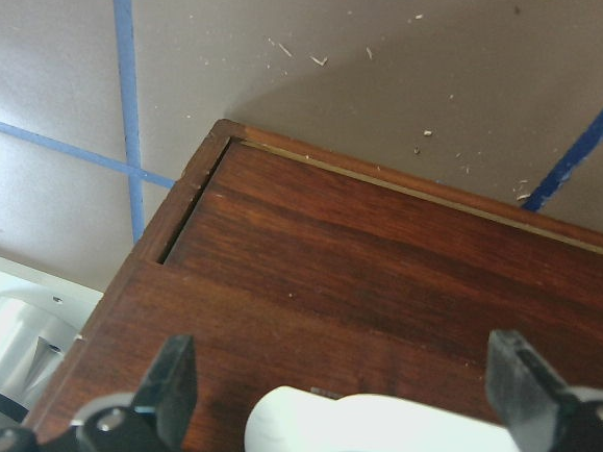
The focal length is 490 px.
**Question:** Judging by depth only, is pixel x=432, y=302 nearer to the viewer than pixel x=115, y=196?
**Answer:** yes

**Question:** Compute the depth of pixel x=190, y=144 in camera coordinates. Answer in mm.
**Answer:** 301

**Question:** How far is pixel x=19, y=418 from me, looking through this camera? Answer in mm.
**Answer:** 476

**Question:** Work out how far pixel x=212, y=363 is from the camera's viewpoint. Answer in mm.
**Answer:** 183

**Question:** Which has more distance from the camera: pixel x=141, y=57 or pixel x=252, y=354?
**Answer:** pixel x=141, y=57

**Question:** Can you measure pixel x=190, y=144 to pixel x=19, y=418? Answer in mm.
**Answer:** 359

